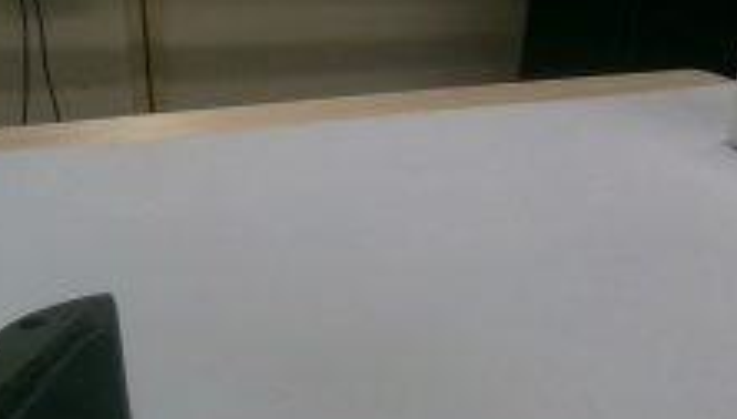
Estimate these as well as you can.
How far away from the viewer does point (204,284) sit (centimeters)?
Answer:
28.3 cm
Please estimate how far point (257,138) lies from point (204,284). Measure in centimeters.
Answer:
14.0 cm
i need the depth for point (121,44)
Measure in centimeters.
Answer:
143.3 cm
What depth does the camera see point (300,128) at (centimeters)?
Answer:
42.1 cm
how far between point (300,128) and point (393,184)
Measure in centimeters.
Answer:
7.6 cm
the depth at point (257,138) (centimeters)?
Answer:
40.5 cm
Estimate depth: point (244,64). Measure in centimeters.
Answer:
158.6 cm
